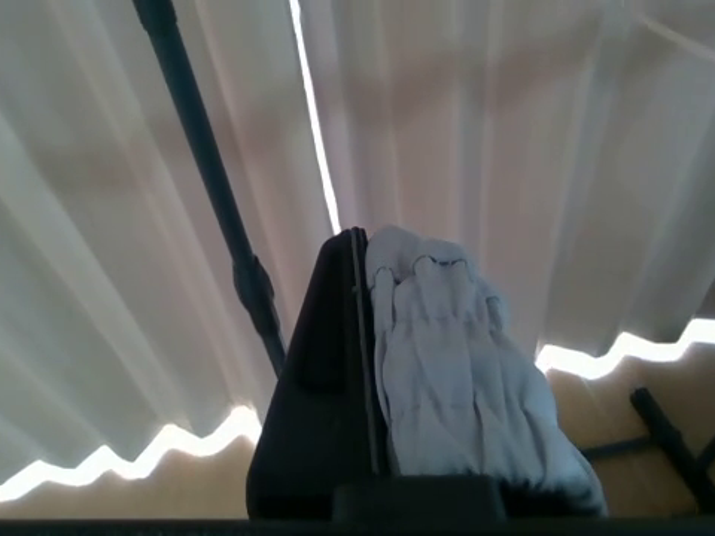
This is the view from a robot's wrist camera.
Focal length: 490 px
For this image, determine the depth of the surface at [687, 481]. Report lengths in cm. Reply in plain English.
The surface at [687, 481] has a depth from the camera of 100.7 cm.
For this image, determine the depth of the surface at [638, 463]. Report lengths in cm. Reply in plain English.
The surface at [638, 463] has a depth from the camera of 104.3 cm.
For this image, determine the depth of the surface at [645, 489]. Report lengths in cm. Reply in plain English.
The surface at [645, 489] has a depth from the camera of 100.8 cm.
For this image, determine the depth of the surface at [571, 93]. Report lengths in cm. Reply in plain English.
The surface at [571, 93] has a depth from the camera of 68.6 cm.
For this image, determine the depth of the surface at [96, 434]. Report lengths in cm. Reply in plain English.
The surface at [96, 434] has a depth from the camera of 105.0 cm.
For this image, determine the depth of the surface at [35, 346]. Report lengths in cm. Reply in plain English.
The surface at [35, 346] has a depth from the camera of 84.1 cm.
